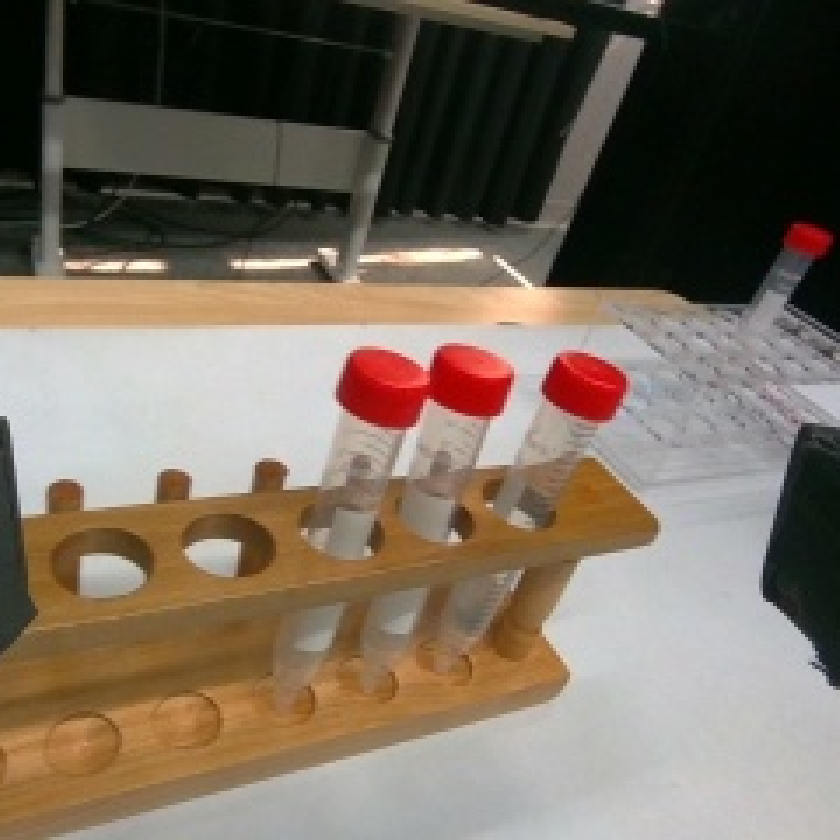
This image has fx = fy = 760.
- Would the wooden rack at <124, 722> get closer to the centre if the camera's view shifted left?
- yes
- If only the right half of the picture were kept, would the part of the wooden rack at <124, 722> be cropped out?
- yes
